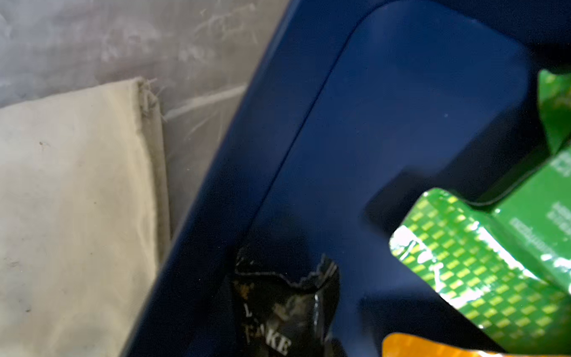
The depth of the spot at column 6, row 130 exceeds that of the black cookie packet at column 278, row 333 by 6.1 centimetres.
From the lens, the spot at column 111, row 172 is about 12.8 centimetres away.
The camera depth at the spot at column 219, row 69 is 12.2 centimetres.
Relative to the camera, the spot at column 560, row 6 sits at a depth of 7.7 centimetres.
The range from the camera to the spot at column 483, row 146 is 9.6 centimetres.
The estimated depth of the spot at column 344, row 68 from the camera is 10.6 centimetres.
The spot at column 7, row 104 is at a depth of 14.9 centimetres.
Between the black cookie packet at column 278, row 333 and the spot at column 7, row 104, the distance is 17.4 centimetres.
